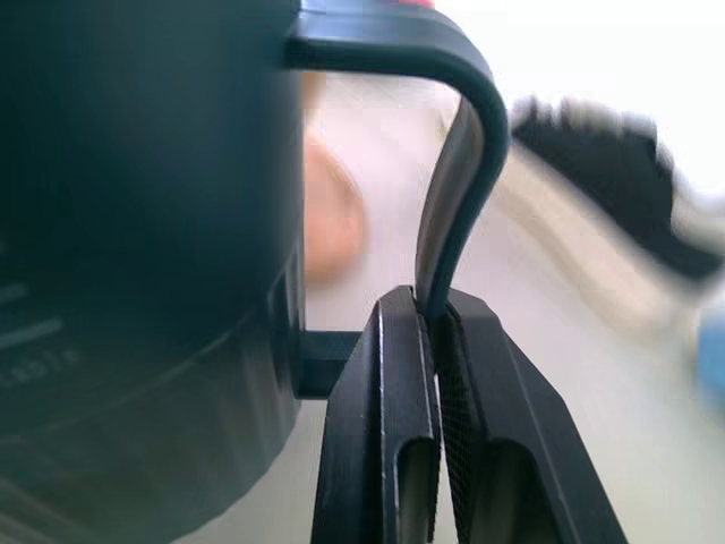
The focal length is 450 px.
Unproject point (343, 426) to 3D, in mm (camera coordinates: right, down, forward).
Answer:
(-2, 21, 60)

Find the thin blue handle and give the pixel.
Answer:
(459, 193)

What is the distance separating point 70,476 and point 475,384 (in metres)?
0.064

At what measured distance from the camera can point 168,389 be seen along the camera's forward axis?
66 mm

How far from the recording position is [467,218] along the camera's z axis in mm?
66

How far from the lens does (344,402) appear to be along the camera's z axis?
6.3 centimetres

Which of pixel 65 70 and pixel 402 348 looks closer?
pixel 65 70

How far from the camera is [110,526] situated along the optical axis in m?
0.084

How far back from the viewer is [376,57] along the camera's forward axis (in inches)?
2.14

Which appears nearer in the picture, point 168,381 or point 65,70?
point 65,70

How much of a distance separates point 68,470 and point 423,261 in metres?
0.065

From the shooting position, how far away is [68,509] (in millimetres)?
75

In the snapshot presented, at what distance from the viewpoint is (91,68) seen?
0.045 m

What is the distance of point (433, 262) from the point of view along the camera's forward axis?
7.3cm

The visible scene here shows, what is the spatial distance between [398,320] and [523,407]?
0.076 feet

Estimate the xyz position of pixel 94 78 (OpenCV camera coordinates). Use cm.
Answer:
(-2.7, -2.0, 4.6)
